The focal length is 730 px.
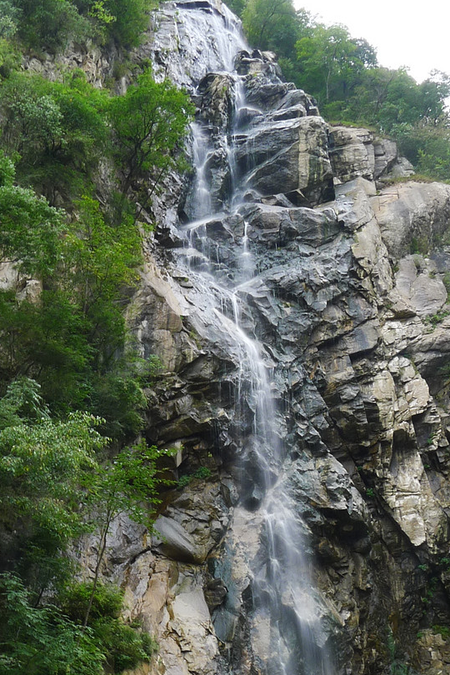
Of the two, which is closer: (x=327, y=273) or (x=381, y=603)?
(x=381, y=603)

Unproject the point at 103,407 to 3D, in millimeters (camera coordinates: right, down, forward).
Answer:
(-2506, 1464, 14756)

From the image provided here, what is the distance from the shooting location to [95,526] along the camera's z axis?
12137mm

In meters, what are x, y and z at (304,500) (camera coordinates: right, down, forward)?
(1.94, 4.06, 18.04)

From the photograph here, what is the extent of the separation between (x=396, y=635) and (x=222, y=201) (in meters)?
14.7

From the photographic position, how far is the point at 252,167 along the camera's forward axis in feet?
87.2

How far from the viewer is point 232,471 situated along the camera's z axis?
58.4 ft

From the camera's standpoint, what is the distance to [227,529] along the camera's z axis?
1669 cm

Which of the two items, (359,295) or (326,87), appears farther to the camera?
(326,87)

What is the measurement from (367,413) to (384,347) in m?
2.45

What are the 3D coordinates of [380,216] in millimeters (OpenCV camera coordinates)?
(5116, -3967, 25740)

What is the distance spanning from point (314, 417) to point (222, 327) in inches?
135

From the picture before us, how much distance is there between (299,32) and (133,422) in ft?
95.5

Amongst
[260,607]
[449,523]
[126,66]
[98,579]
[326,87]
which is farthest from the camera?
[326,87]

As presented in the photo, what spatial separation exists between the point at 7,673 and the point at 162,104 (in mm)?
15901

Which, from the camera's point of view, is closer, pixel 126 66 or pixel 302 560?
pixel 302 560

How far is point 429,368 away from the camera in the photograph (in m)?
22.1

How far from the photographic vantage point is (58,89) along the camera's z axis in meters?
19.7

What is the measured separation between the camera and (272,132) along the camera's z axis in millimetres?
27077

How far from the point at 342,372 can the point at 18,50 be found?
13.6 m

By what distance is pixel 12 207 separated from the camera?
13442 mm

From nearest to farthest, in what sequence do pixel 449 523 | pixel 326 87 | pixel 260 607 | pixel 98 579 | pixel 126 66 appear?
pixel 98 579 < pixel 260 607 < pixel 449 523 < pixel 126 66 < pixel 326 87

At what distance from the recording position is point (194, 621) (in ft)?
46.9
